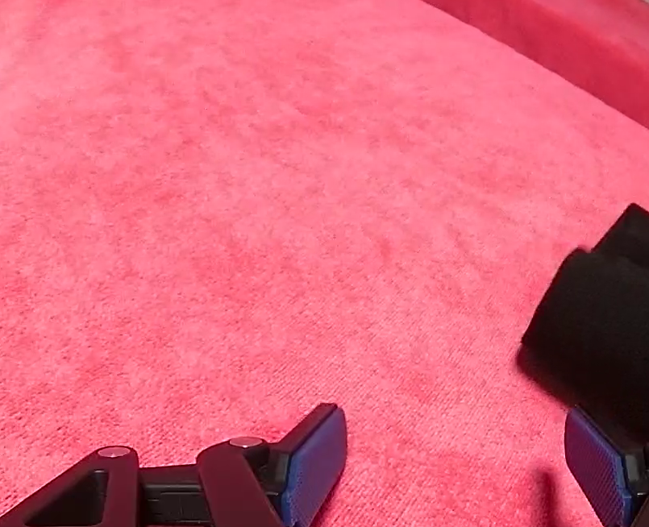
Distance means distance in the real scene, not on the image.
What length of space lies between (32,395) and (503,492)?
13.8 cm

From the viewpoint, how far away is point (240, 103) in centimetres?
28.9

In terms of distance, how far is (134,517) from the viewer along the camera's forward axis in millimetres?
81

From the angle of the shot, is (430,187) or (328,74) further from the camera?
(328,74)

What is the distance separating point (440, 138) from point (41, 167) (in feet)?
0.653

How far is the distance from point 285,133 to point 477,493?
0.609 ft

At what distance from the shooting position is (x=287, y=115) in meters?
0.293

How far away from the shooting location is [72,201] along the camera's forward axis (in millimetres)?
213

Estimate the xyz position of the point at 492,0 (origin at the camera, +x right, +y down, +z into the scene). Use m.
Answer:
(0.236, -0.395, 0.809)

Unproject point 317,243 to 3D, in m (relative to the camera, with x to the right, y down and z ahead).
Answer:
(-0.003, -0.007, 0.229)

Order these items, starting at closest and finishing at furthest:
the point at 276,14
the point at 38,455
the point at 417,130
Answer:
the point at 38,455
the point at 417,130
the point at 276,14

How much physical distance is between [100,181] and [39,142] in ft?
0.131

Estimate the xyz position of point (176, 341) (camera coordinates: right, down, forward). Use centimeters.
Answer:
(-4.6, 2.3, 17.9)

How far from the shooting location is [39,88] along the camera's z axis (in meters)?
0.260

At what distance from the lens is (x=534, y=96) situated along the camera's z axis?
0.381 metres

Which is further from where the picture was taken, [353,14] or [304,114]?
[353,14]

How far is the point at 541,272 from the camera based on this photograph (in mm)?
247

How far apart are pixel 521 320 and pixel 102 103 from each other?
0.210 metres

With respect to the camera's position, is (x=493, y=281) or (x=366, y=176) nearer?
(x=493, y=281)

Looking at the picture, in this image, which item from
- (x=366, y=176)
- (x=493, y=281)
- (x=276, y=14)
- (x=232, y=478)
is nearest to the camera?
(x=232, y=478)

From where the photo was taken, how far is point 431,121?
12.60 inches

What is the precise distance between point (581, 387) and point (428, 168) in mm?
138

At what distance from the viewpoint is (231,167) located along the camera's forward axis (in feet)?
0.827
